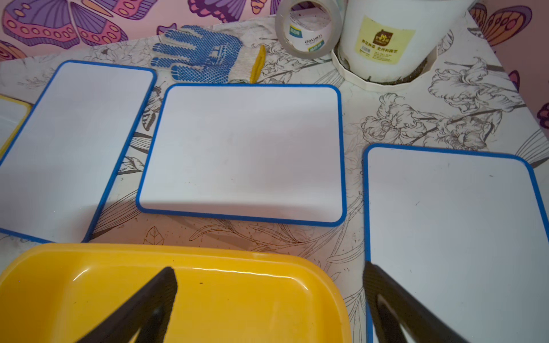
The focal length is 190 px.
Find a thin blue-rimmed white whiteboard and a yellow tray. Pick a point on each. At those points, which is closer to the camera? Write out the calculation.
Thin blue-rimmed white whiteboard: at (244, 159), depth ≈ 29.4 cm
Yellow tray: at (248, 297), depth ≈ 23.6 cm
Comparison: 23.6 < 29.4
Closer to the camera: yellow tray
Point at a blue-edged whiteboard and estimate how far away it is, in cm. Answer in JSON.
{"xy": [456, 225], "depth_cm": 24.1}
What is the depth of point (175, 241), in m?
0.265
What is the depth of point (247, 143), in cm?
30.2
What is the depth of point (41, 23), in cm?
36.9
